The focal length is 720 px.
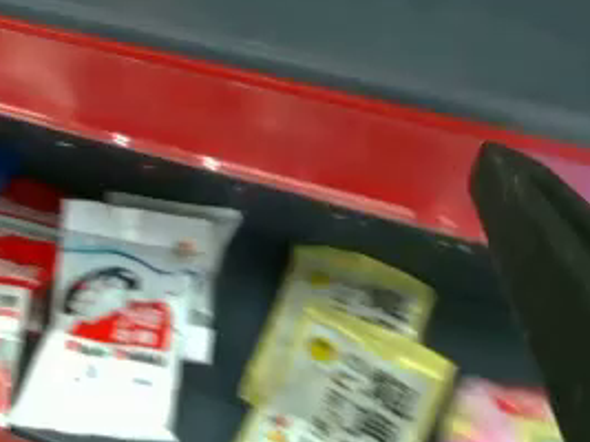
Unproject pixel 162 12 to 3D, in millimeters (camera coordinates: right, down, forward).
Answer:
(-52, -83, 283)

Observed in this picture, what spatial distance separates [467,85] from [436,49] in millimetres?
26

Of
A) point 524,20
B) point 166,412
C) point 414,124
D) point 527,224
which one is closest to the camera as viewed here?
point 527,224

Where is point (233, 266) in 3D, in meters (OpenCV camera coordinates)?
(-0.063, 0.045, 0.742)

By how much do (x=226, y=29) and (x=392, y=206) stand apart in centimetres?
9.1

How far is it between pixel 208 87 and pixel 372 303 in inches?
19.42

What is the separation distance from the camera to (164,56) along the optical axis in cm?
26.6

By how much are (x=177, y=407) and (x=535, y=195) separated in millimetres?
549

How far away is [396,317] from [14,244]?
36.9 centimetres

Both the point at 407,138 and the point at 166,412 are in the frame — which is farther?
the point at 166,412

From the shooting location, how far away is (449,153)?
10.35 inches

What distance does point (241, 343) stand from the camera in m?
0.684

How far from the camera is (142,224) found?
27.03 inches

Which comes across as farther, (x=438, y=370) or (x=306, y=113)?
(x=438, y=370)

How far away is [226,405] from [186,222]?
17.6cm

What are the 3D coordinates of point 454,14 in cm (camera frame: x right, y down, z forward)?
(6.3, -8.5, 31.6)

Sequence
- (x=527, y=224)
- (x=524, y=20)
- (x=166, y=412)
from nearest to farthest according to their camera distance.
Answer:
(x=527, y=224) → (x=524, y=20) → (x=166, y=412)

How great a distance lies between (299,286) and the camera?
734mm

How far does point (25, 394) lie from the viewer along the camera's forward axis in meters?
0.591

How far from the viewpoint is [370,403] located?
65.0 cm

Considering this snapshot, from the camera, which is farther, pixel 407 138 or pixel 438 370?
pixel 438 370

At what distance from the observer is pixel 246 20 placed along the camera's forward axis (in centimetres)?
28.7

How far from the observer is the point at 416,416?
65.6 centimetres
